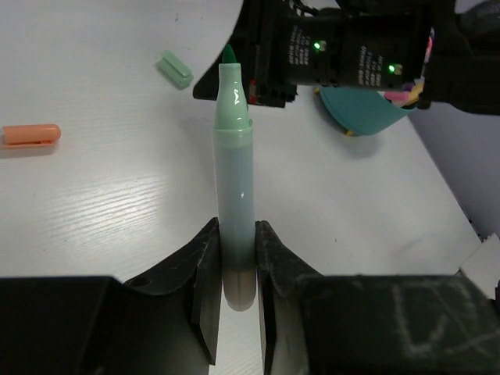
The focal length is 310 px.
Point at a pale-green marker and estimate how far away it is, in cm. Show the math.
Position in the image: (231, 133)
Edges: (216, 178), (252, 177)
Size in the image = √((252 - 216)² + (178 - 177)²) = 36 px
Real size ≈ 1.3 cm
Depth = focal length · real size / size in the image = 310 · 1.3 / 36 = 11.2 cm
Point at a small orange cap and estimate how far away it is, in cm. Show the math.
Position in the image: (44, 134)
Edges: (31, 125), (31, 146)
Size in the image = 146 - 125 = 21 px
Real size ≈ 1.8 cm
Depth = focal length · real size / size in the image = 310 · 1.8 / 21 = 26.6 cm
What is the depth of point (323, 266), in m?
0.37
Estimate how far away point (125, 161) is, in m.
0.30
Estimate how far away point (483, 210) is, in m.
0.64
